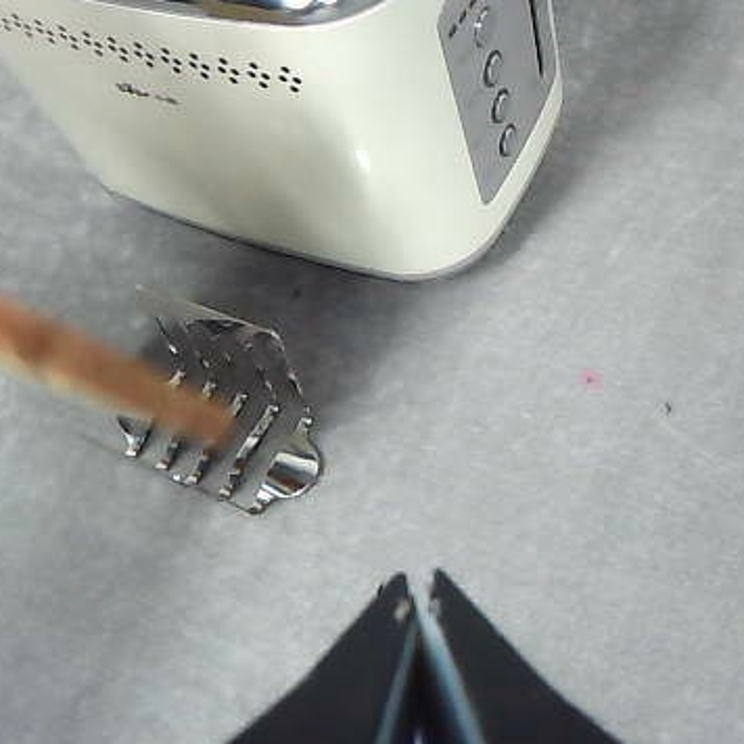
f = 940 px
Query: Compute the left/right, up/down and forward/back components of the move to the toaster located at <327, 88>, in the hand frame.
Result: About 3.3cm left, 5.9cm up and 25.1cm forward.
